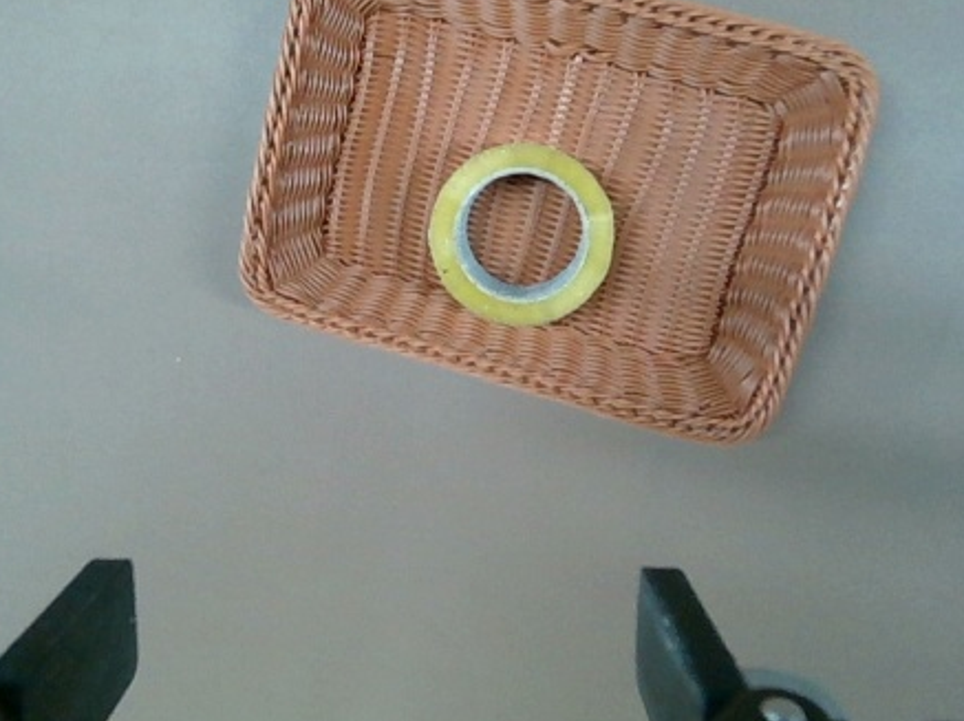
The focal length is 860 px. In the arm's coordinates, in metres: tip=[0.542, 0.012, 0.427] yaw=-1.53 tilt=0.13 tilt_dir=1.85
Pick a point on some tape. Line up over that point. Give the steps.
Tape: at (519, 305)
Spot straight below the gripper: (506, 313)
Offset right in the image ≈ 0.008 m
Offset up in the image ≈ 0.006 m
Image right, in the arm's axes = (cos(yaw), sin(yaw)) = (cos(-1.53), sin(-1.53)) = (0.041, -0.999)
Image up, in the arm's axes = (-sin(yaw), cos(yaw)) = (0.999, 0.041)
Move = offset right × image right + offset up × image up = 0.008 × (0.041, -0.999) + 0.006 × (0.999, 0.041) = (0.006, -0.008) m
New position = tip + move = (0.542, 0.012) + (0.006, -0.008) = (0.548, 0.004) m
Distance to move = √(0.006² + (-0.008)²) = 0.010 m
Lined up before the move (within 0.02 m)? 0.010 < 0.02, so yes
